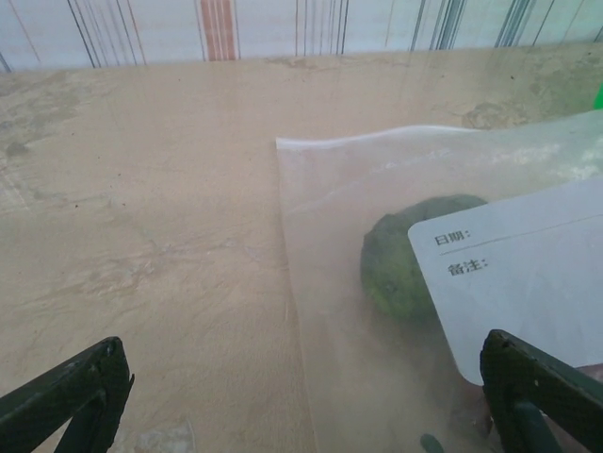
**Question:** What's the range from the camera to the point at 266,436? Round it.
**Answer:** ~15cm.

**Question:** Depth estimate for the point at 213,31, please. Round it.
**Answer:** ~40cm.

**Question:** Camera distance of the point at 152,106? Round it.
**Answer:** ~32cm.

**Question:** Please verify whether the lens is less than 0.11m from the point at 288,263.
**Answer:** No.

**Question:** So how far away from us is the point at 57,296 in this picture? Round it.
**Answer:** ~19cm.

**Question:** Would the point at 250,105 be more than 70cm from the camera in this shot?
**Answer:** No.

